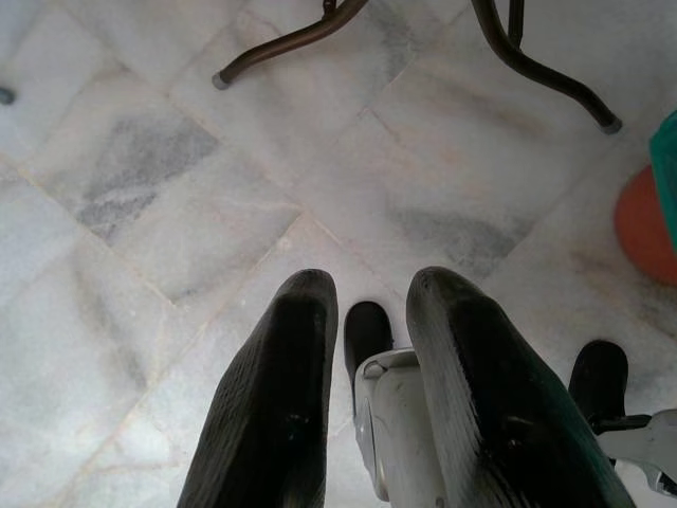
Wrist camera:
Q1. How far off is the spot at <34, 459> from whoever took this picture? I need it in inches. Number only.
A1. 25.3

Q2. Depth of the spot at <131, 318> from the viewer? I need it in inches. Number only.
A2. 25.9

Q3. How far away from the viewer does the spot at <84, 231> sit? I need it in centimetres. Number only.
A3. 67.8

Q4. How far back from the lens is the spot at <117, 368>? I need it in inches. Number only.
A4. 25.6

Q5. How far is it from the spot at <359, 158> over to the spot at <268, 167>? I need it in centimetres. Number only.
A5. 14.2

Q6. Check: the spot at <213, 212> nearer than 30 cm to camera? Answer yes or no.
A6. no

